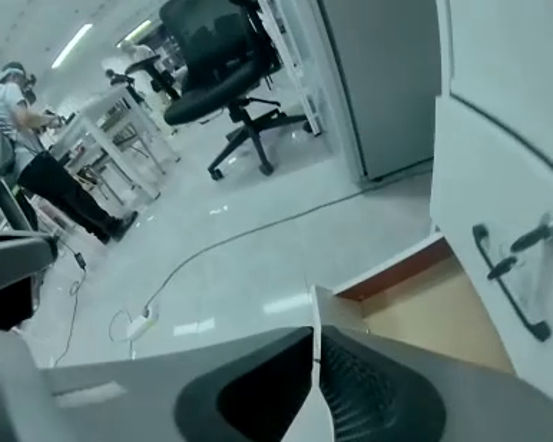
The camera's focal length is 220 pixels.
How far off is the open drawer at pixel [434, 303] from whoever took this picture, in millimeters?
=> Estimated at 336 mm.
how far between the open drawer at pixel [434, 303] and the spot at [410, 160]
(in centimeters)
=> roughly 50.8 cm
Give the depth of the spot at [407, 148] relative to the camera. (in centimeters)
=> Looks like 60.4 cm.
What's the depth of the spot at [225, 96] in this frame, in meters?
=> Maybe 0.818 m.
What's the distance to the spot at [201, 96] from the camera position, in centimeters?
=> Its depth is about 85.0 cm.
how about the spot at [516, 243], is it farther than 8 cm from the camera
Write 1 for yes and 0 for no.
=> 1
